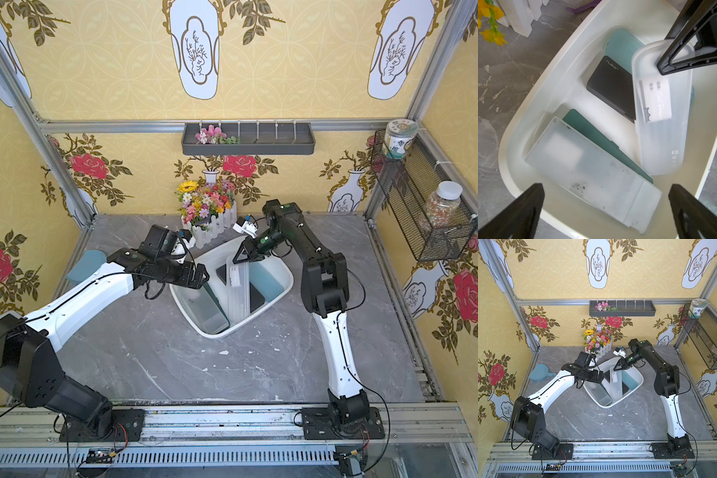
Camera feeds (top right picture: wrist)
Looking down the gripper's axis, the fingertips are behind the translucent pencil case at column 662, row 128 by 11 centimetres.
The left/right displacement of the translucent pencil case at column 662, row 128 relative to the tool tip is 9 centimetres to the right.
